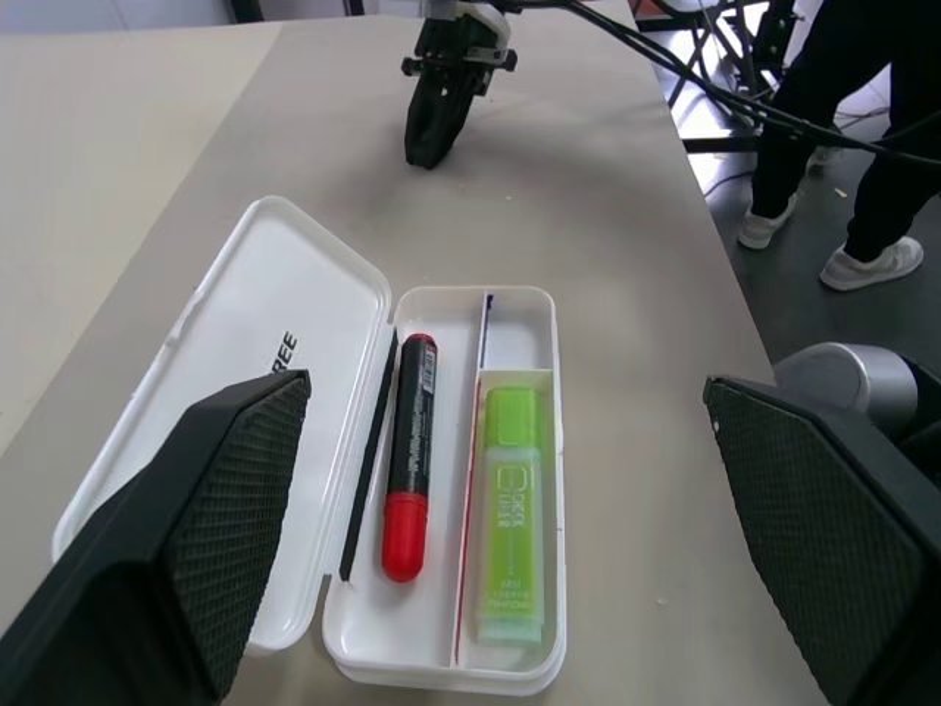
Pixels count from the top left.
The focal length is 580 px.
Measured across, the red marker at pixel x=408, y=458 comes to 0.016 m.
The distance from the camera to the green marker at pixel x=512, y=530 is 0.229 m.
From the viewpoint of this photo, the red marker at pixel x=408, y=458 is 0.246 m away.
